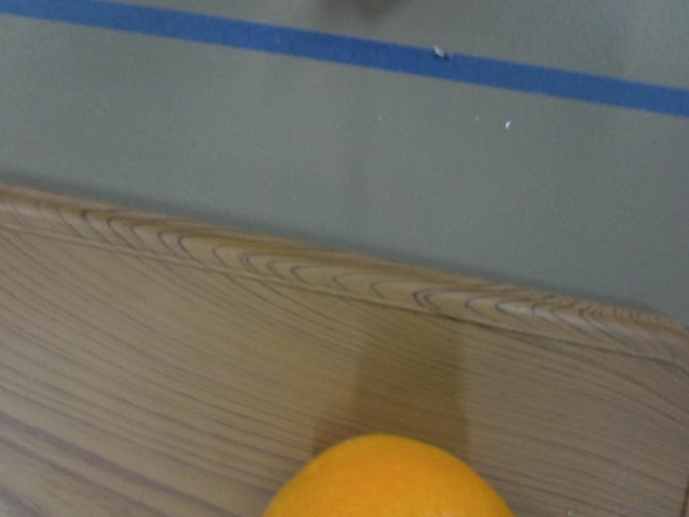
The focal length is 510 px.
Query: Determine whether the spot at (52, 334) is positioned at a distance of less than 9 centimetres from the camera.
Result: No
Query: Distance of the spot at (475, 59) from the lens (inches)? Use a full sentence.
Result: Relative to the camera, the spot at (475, 59) sits at a depth of 7.3 inches.
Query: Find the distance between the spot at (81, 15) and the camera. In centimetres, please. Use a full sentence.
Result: The z-distance from the camera to the spot at (81, 15) is 18.6 centimetres.
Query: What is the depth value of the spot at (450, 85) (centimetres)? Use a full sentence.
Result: From the viewpoint of this photo, the spot at (450, 85) is 18.7 centimetres away.
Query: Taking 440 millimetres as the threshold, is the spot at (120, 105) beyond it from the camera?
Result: No
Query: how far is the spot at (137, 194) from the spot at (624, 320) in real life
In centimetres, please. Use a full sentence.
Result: The segment joining the spot at (624, 320) and the spot at (137, 194) has a length of 18.2 centimetres.
